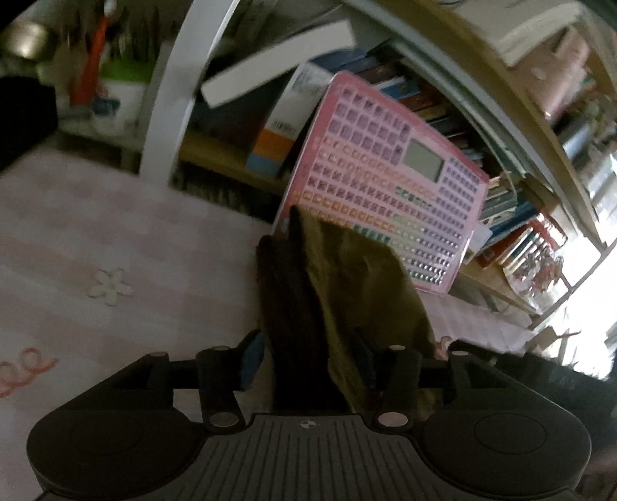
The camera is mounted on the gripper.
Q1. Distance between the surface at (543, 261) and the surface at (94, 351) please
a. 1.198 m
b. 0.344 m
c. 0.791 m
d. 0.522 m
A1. c.

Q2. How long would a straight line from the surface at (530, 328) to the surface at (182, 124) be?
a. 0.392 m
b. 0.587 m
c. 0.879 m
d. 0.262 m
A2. c.

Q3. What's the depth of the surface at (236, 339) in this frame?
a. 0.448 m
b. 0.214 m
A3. b.

